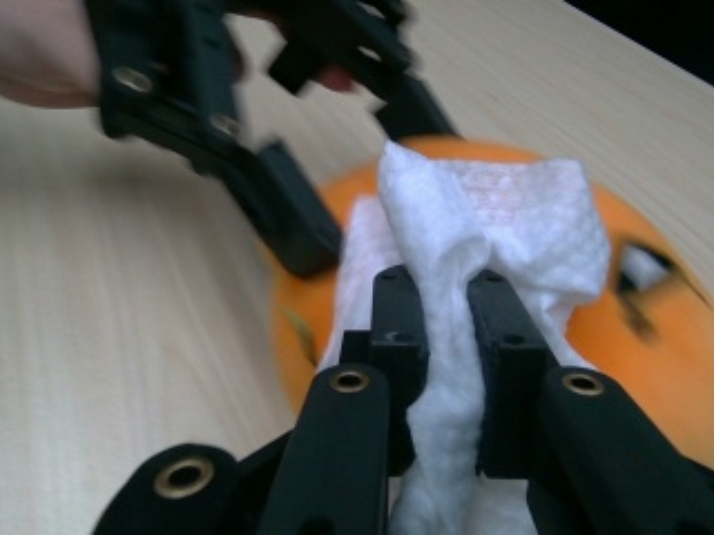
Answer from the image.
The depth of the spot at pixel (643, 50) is 20 in.
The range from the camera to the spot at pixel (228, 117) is 5 in.
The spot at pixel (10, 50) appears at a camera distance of 7 in.
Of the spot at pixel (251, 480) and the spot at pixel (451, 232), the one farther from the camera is the spot at pixel (451, 232).
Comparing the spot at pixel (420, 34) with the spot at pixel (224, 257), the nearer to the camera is the spot at pixel (224, 257).
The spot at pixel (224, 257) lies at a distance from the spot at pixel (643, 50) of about 20 in.
